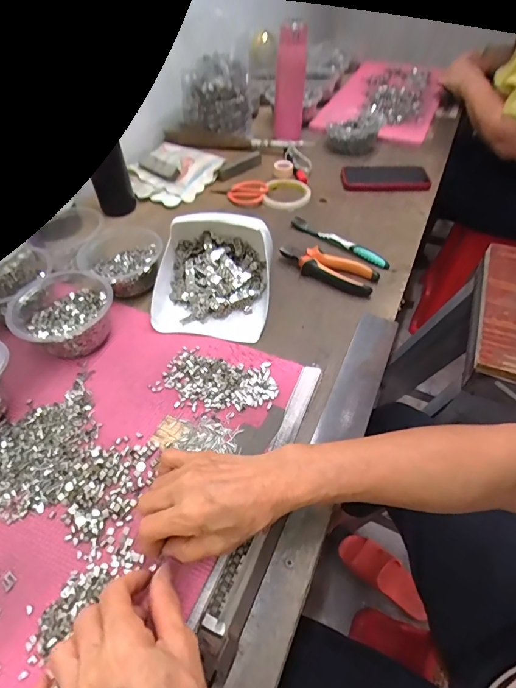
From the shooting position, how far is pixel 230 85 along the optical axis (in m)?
0.800

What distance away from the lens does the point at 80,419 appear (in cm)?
41.8

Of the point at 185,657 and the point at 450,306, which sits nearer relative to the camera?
the point at 185,657

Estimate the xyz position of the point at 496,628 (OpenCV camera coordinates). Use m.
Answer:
(0.258, 0.307, 0.416)

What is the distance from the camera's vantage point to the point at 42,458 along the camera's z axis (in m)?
0.384

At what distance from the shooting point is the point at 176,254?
56.5cm

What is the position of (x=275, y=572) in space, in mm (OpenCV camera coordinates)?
(15, 199, 336)

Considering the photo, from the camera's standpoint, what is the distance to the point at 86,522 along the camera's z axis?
348 mm

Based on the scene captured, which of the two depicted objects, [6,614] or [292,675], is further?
[292,675]

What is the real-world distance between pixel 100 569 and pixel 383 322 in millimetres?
418

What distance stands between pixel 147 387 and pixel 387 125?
0.900 meters

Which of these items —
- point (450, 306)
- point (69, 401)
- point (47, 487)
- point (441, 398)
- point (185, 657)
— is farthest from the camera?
point (450, 306)

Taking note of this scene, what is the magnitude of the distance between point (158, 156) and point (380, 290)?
524 millimetres

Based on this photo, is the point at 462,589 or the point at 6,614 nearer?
the point at 6,614

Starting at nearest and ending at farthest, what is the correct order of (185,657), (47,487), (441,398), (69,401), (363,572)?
1. (185,657)
2. (47,487)
3. (69,401)
4. (441,398)
5. (363,572)

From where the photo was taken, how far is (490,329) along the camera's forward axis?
0.557 metres

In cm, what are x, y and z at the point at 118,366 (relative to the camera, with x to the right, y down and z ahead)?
(-16.9, 2.7, 46.6)

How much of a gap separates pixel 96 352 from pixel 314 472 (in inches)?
12.30

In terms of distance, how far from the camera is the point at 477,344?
21.96 inches

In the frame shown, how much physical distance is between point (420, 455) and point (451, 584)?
0.869ft

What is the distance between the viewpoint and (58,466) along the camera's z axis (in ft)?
1.252

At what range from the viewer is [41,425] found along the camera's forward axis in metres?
0.410

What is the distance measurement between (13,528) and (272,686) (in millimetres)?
257
